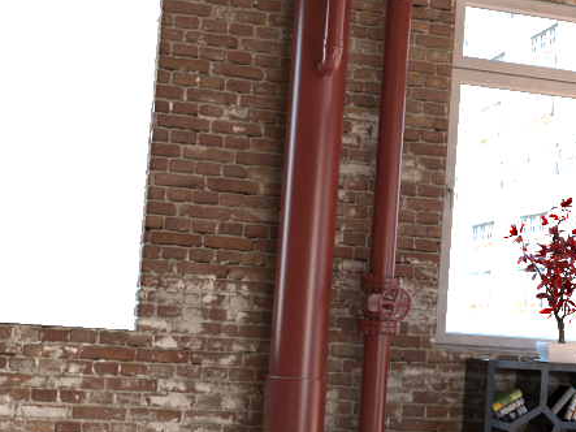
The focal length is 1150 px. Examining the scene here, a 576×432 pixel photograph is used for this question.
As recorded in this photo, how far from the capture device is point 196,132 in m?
5.34

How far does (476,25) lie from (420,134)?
68cm

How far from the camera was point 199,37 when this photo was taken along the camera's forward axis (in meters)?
5.38

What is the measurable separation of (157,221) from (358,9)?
4.58ft

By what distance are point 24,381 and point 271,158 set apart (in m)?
1.48

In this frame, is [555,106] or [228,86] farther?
[555,106]

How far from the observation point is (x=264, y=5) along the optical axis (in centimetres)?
545

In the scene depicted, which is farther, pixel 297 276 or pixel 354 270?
pixel 354 270

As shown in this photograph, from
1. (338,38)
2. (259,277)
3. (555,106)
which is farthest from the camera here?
(555,106)

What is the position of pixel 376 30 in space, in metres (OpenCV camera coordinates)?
(0.43, -0.89, 5.55)

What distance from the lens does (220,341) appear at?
528cm

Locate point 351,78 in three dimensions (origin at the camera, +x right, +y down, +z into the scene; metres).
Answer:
(0.31, -0.66, 5.51)

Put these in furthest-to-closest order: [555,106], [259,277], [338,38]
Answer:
[555,106]
[259,277]
[338,38]

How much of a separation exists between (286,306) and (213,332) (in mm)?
409

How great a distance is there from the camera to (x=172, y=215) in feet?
17.3

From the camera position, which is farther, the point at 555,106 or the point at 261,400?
the point at 555,106

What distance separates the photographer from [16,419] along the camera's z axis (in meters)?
5.09

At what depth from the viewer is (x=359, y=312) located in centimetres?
543

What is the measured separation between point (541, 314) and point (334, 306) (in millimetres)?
1107

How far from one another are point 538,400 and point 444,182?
1144 mm

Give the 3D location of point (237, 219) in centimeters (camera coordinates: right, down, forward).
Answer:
(-23, 2, 535)

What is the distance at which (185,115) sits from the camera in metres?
5.34

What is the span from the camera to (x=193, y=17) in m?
5.38
